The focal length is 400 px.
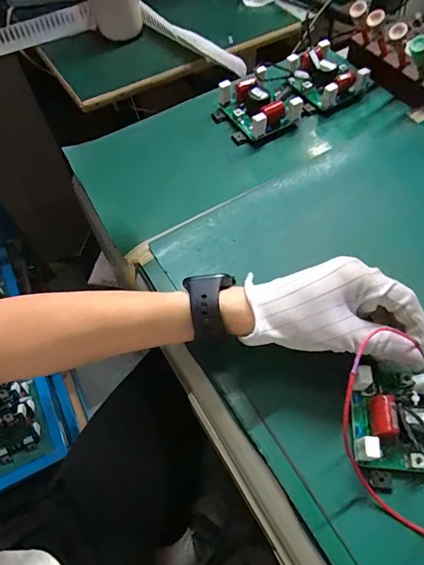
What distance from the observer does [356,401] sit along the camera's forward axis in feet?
1.03

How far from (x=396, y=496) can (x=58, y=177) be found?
0.86 m

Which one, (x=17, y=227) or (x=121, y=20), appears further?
(x=17, y=227)

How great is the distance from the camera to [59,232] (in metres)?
1.01

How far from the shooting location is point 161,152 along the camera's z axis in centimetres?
49.9

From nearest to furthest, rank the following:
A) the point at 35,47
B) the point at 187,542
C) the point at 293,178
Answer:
the point at 293,178 < the point at 35,47 < the point at 187,542

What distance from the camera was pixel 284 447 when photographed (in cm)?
31.3

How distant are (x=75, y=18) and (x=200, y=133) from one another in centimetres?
32.7

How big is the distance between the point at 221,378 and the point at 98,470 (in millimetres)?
308

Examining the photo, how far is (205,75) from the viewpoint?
2.070 feet

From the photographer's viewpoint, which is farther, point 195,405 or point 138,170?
point 138,170

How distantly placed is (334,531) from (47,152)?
2.680ft

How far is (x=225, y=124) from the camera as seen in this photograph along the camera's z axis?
0.50 metres

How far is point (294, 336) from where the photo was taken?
287 millimetres

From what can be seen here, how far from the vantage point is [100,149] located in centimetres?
48.9

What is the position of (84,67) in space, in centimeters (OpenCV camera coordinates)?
(-20.7, -34.6, 64.3)

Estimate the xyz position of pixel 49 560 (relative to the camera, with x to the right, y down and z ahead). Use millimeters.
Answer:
(-172, 295, 423)

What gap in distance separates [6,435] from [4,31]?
687 millimetres

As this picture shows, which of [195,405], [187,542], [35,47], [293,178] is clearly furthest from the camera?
[187,542]

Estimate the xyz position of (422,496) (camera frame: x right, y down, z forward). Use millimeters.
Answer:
(154, 157, 292)

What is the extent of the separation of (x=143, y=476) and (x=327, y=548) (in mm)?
328

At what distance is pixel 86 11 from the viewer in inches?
24.51

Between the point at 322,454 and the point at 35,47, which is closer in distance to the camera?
the point at 322,454
